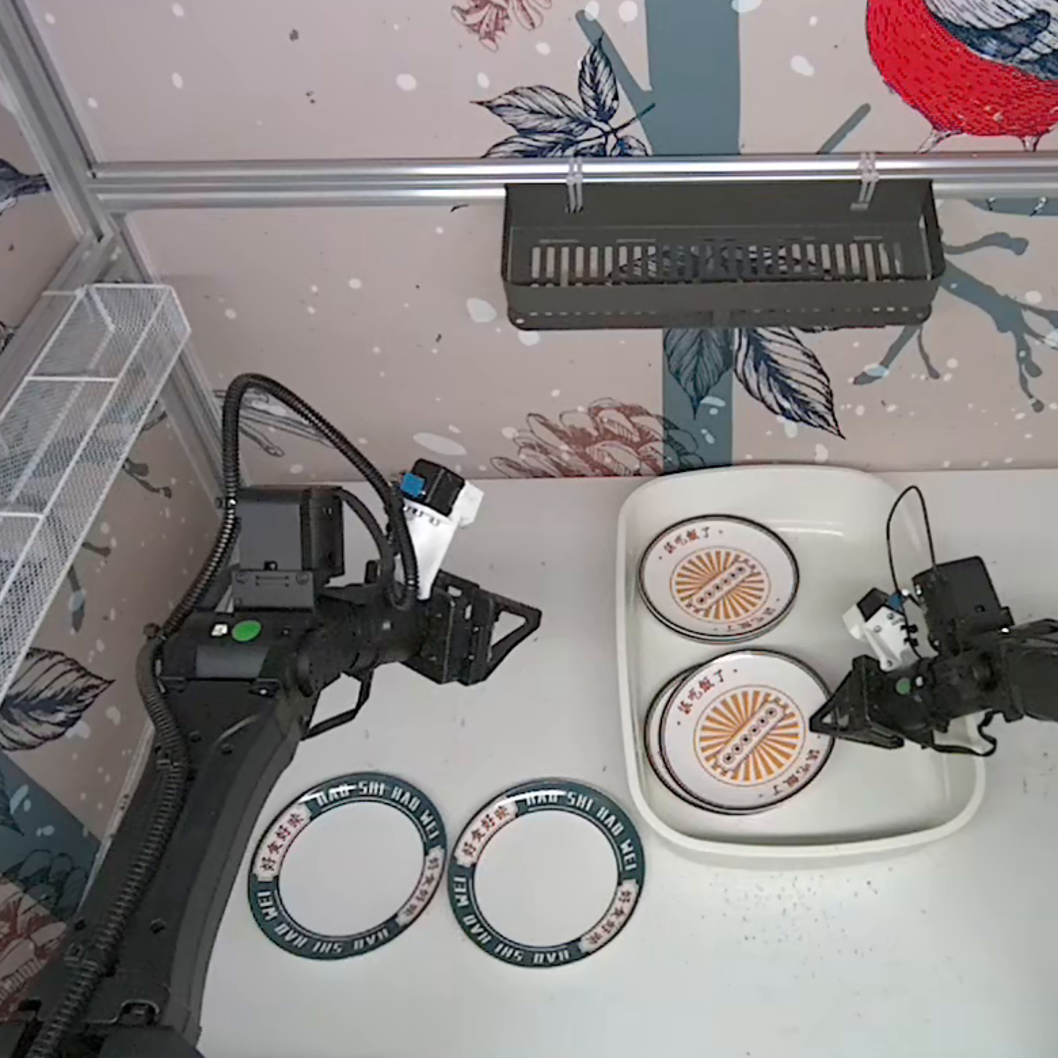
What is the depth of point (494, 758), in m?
0.996
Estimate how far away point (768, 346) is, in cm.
114.1
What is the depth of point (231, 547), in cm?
60.1
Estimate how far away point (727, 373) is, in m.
1.163
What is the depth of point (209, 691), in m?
0.526
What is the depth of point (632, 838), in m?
0.924
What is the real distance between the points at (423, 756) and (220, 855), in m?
0.458
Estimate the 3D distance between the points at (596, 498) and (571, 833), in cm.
46.6
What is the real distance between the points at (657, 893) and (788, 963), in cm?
13.1
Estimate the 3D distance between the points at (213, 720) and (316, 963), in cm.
44.4
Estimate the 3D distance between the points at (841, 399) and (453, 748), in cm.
61.3
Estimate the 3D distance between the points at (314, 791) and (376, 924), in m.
0.156
